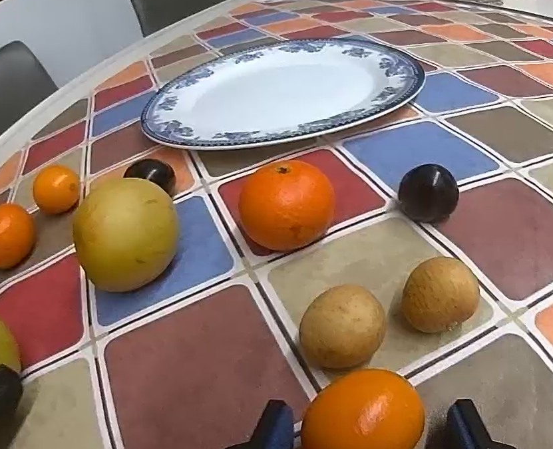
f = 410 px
Has the small orange near (364, 428) got more than 6 cm of space between it and the camera?
yes
Of the two, the spot at (211, 168) and the spot at (233, 335), which one is farther back?
spot at (211, 168)
What's the depth to the spot at (386, 447)? Give it in centimeters.
8.7
How far off is the spot at (440, 118) from whoever took this picture? Give it in centimeters.
25.4
How far away from the viewer does the spot at (84, 69) sit? Give it in centimeters.
106.7
Which of the spot at (456, 289) and the spot at (263, 132) is at the front, depth-wise?
spot at (456, 289)
